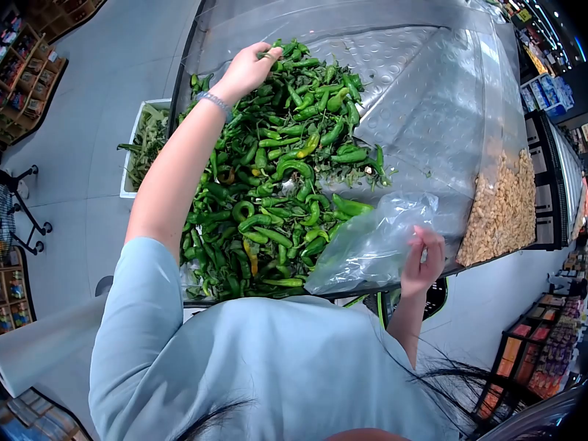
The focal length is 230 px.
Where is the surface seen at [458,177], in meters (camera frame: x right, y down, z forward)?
(0.419, -0.109, 0.454)

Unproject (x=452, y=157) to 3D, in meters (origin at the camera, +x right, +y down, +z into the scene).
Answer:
(0.380, -0.150, 0.425)

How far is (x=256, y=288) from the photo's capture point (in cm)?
41.9

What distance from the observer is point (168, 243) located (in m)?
0.24

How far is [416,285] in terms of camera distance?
0.31 meters

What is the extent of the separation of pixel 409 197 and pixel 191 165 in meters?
0.38

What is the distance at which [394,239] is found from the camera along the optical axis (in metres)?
0.31

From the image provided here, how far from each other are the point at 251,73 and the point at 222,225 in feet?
0.86

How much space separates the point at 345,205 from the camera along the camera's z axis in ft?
1.31

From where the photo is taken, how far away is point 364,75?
346mm

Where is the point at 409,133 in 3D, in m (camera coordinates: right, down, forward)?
(0.231, -0.171, 0.384)

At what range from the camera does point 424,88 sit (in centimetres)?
32.7

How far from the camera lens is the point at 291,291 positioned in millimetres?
419

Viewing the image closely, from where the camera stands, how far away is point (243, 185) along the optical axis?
380mm

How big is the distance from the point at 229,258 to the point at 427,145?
463 mm

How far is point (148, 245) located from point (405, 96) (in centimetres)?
45.8
